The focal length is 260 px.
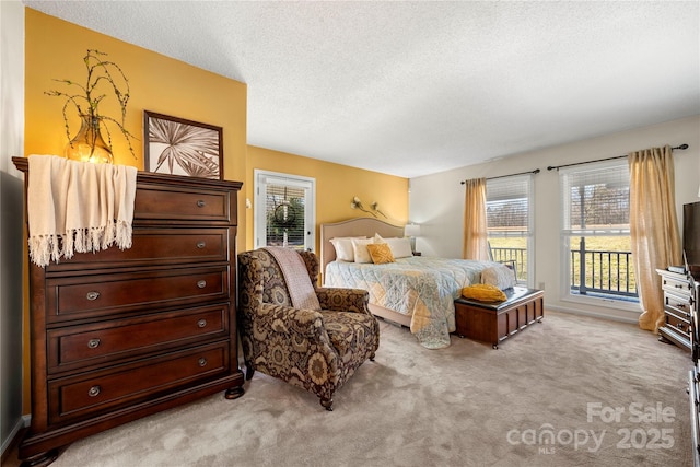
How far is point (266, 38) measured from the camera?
1822 mm

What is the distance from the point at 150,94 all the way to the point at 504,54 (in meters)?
2.67

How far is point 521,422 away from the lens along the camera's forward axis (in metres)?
1.60

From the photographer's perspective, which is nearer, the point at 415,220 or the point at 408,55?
the point at 408,55

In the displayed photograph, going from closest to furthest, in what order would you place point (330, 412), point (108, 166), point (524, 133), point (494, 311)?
point (108, 166)
point (330, 412)
point (494, 311)
point (524, 133)

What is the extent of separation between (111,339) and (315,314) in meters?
1.11

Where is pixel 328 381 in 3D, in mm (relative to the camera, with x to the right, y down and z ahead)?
(-136, 938, 1671)

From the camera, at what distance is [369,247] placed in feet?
13.7

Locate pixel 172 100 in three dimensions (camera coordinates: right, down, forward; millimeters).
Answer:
(-1398, -1050, 2068)

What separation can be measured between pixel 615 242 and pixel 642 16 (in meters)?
3.13

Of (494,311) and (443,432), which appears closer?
(443,432)

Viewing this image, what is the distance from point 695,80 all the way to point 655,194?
4.56 ft

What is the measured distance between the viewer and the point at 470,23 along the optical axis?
65.6 inches

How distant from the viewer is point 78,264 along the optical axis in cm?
135

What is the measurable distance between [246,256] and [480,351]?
2374mm

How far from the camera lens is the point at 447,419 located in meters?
1.63

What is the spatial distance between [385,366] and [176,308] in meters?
1.69

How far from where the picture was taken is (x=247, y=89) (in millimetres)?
2451

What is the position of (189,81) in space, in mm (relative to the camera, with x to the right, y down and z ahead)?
(-1306, -1239, 2143)

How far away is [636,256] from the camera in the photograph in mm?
3305

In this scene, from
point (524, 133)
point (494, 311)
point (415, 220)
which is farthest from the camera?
point (415, 220)

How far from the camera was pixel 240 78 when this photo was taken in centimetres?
230

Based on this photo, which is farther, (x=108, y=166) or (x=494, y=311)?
(x=494, y=311)
